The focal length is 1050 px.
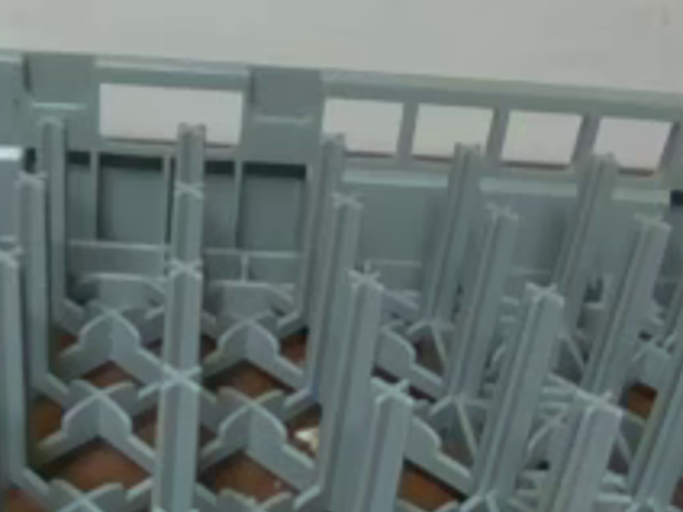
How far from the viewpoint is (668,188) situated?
476 millimetres

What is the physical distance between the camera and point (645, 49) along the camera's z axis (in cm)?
62.1

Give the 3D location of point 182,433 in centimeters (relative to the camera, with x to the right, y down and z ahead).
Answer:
(-5.0, 5.5, 32.1)

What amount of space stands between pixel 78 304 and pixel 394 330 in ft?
0.438

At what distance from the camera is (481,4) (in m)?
0.600

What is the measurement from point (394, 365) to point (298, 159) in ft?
0.317

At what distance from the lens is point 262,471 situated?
0.359 metres

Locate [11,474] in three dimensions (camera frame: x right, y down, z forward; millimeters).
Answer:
(-106, 70, 322)

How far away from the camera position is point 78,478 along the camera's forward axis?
33.6 centimetres

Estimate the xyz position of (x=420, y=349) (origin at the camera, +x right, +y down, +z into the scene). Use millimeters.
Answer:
(31, 39, 444)

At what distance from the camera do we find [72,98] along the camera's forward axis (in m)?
0.430

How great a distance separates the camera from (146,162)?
449mm

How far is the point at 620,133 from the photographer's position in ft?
1.785

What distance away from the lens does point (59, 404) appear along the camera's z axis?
14.28 inches

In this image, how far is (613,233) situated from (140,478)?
0.247 m
